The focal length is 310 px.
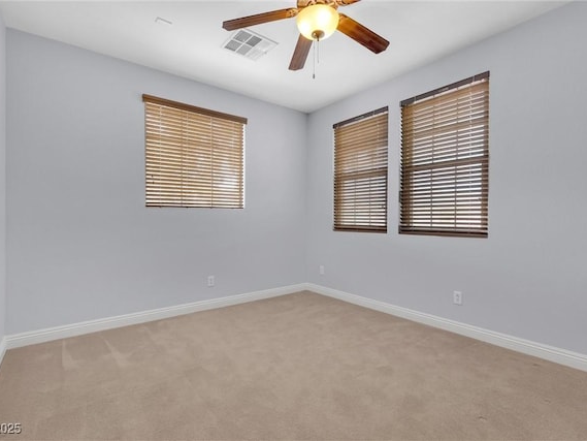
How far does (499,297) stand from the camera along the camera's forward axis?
2.70m

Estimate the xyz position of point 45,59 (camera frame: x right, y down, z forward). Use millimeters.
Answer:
(-2175, -1413, 2742)

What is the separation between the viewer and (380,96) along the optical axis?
3697 millimetres

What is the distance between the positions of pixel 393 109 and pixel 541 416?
296 centimetres

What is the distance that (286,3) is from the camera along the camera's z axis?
2310 mm

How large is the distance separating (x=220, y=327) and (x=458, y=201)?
103 inches

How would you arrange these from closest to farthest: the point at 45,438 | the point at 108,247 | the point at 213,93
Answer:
the point at 45,438, the point at 108,247, the point at 213,93

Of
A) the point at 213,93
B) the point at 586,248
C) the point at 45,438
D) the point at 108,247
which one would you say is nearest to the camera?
the point at 45,438

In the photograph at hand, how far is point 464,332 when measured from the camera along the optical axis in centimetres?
290

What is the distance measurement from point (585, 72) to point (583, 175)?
0.73 metres

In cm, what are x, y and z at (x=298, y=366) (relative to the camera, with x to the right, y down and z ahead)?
(4, 107, 230)

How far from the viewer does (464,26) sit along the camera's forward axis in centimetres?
258

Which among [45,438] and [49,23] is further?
[49,23]

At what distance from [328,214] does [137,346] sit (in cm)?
279

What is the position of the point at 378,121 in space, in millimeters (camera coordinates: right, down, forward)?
(1018, -1194, 3772)

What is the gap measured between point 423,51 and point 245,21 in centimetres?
186

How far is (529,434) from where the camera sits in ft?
5.16

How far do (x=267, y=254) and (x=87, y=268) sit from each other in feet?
6.85

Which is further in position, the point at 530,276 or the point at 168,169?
the point at 168,169

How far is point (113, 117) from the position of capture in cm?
307

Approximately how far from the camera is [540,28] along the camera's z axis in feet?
8.07

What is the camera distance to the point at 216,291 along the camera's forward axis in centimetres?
381

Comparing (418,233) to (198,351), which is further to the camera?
(418,233)
